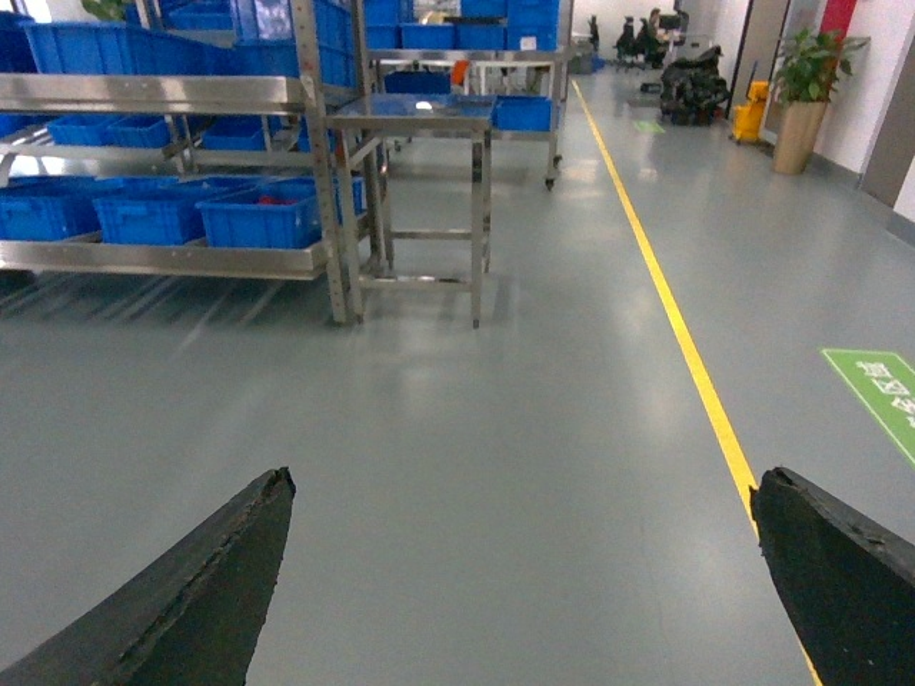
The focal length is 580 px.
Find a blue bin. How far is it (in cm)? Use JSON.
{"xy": [239, 220], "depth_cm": 197.0}
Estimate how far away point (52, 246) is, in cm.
203.9
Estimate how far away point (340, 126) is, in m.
1.880
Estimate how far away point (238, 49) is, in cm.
208.5
